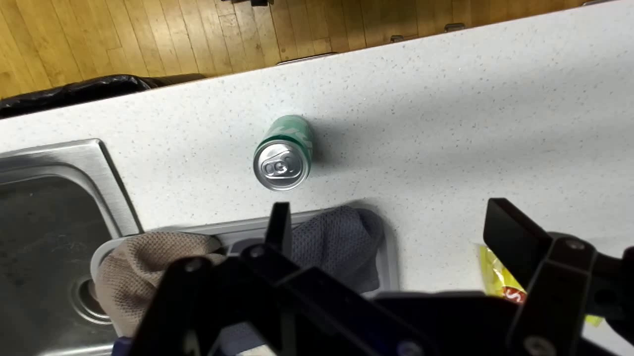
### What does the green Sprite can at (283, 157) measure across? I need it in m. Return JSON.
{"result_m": 0.055}

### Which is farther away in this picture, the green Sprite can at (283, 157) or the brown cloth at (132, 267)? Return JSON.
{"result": "brown cloth"}

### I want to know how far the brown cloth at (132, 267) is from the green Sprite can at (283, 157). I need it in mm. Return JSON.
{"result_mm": 239}

